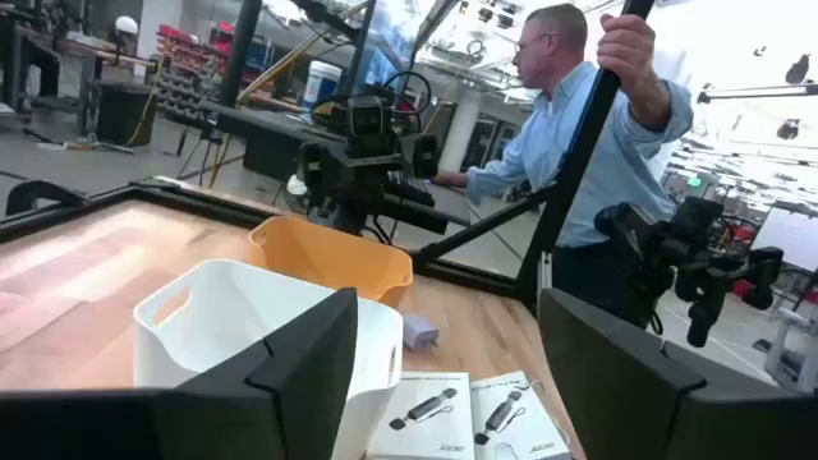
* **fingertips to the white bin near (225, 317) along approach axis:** 0.255 meters
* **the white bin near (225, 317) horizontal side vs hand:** Left
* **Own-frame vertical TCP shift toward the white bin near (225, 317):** Down
